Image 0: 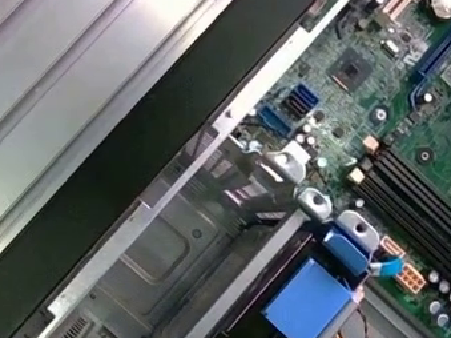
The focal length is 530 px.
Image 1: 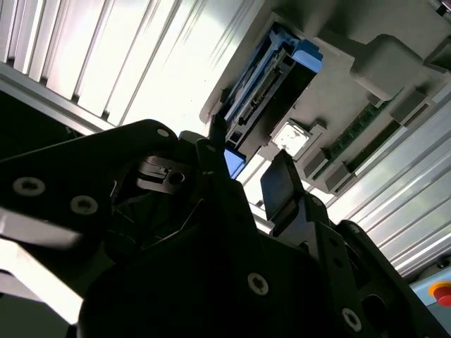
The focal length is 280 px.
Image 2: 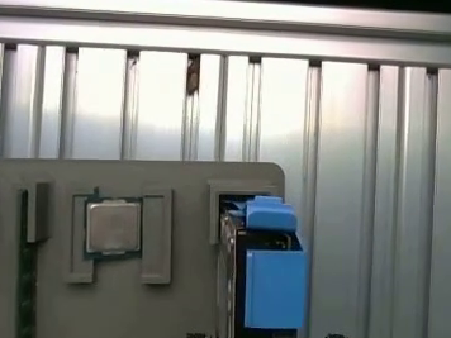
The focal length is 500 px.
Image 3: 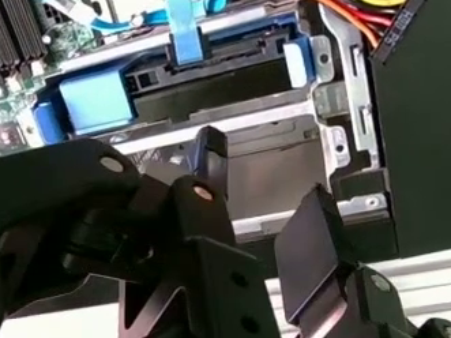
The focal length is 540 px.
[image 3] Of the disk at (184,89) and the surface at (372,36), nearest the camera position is the surface at (372,36).
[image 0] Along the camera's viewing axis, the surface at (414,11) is 33.9 cm out.
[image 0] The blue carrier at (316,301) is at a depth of 17.7 cm.
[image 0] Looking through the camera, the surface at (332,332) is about 18.6 cm away.
